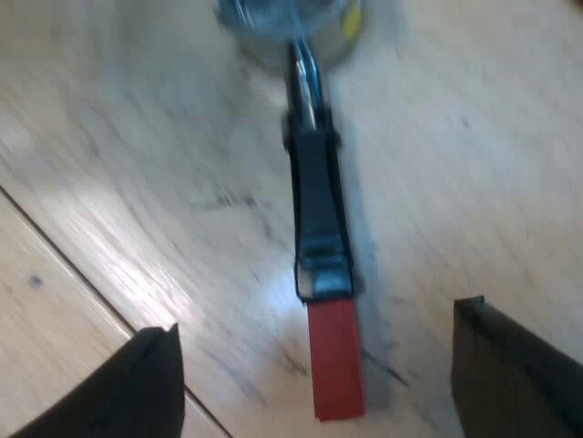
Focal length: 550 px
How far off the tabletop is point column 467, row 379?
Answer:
0.151 m
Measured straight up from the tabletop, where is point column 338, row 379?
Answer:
0.028 m
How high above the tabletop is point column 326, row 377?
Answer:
0.028 m
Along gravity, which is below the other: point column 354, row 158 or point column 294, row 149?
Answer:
Point column 354, row 158
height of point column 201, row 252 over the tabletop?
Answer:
0.000 m
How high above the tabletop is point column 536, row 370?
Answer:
0.175 m
